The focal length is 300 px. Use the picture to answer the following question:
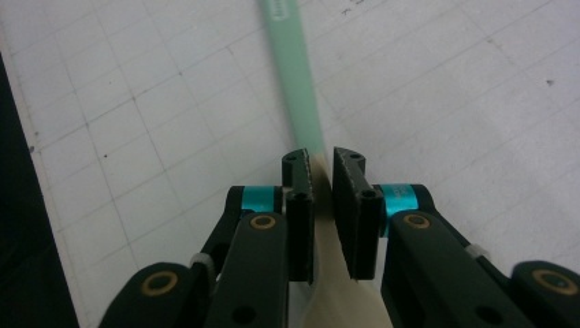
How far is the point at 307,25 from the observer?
5.26 inches

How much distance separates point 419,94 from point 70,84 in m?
0.156

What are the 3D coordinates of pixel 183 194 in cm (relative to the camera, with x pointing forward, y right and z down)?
(11.7, -4.2, 1.2)

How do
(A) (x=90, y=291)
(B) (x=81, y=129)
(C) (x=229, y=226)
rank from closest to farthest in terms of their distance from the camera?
(C) (x=229, y=226), (A) (x=90, y=291), (B) (x=81, y=129)

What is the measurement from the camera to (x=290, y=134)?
4.70 inches

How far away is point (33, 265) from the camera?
0.382 feet

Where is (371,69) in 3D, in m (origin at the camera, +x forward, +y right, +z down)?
(0.124, 0.034, -0.040)

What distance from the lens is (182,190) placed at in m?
0.117

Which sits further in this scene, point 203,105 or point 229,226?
point 203,105

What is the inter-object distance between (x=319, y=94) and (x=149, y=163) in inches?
2.97

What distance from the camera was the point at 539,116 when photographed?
11.1 cm

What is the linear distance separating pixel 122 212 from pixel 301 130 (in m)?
0.078

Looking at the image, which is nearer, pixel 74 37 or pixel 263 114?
pixel 263 114

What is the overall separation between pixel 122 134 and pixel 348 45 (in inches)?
4.12

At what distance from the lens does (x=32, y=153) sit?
130mm

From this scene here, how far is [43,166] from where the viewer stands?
127mm

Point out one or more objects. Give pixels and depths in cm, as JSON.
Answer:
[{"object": "green shaft", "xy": [297, 88], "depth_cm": 12.5}]

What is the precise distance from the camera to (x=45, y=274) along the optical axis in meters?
0.115
